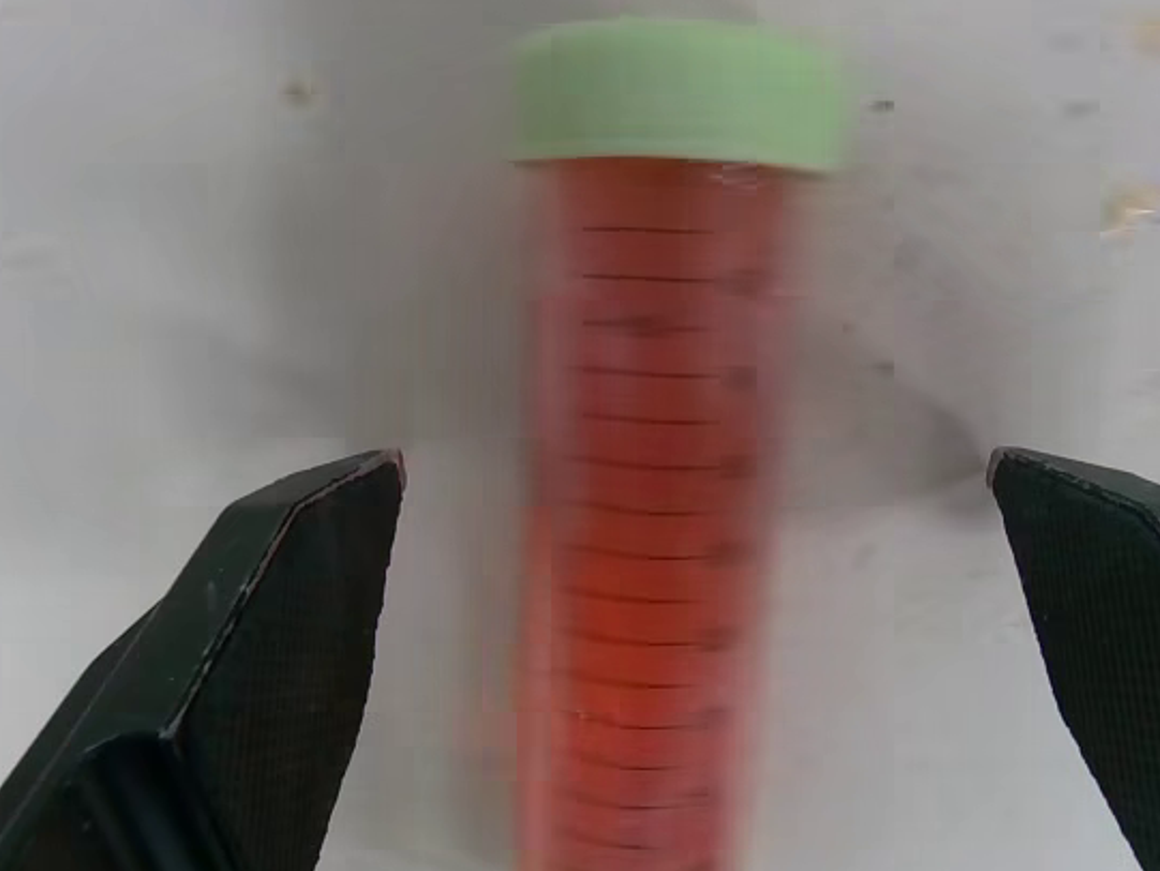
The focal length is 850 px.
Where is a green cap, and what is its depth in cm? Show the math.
Position in the image: (689, 91)
Endpoints: (680, 157), (685, 22)
Apparent size = √((685 - 680)² + (157 - 22)²) = 135 px
Real size ≈ 1.2 cm
Depth = focal length · real size / apparent size = 850 · 1.2 / 135 = 7.6 cm
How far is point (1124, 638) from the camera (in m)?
0.074
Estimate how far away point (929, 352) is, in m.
0.104
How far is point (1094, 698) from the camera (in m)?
0.079
